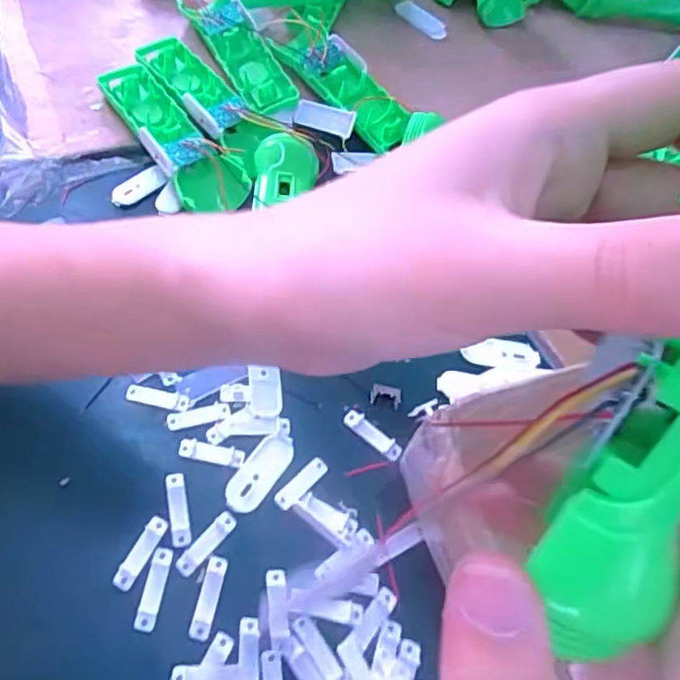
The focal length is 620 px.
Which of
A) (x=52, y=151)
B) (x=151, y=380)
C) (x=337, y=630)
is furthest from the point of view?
(x=52, y=151)

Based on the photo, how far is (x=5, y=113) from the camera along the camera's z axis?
1.469ft

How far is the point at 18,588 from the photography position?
0.31m

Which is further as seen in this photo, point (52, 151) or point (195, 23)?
point (195, 23)

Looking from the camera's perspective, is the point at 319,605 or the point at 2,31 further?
the point at 2,31

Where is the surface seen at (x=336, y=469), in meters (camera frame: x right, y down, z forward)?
(-0.005, 0.072, 0.369)

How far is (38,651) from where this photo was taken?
29.9 cm

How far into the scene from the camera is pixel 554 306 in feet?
0.38

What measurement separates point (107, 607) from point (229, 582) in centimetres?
6.2

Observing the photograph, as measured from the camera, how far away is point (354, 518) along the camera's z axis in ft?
1.18

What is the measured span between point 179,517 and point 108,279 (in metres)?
0.19

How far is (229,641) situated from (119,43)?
47.1cm

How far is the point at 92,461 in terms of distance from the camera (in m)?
0.34

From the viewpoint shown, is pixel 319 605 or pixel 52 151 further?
pixel 52 151

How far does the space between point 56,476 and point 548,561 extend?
280mm

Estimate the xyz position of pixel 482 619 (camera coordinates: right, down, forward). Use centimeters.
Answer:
(2.6, 5.3, 13.3)

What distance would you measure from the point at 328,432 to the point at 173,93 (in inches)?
11.60

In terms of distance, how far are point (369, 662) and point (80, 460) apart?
0.588 feet

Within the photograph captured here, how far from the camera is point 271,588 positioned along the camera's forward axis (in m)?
0.33

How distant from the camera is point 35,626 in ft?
1.00

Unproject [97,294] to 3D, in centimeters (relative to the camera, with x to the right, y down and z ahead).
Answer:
(-7.8, -1.5, 18.8)

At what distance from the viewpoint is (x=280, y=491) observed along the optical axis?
351mm

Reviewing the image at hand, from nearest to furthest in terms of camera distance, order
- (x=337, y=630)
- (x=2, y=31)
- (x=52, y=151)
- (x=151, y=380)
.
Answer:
(x=337, y=630), (x=151, y=380), (x=52, y=151), (x=2, y=31)
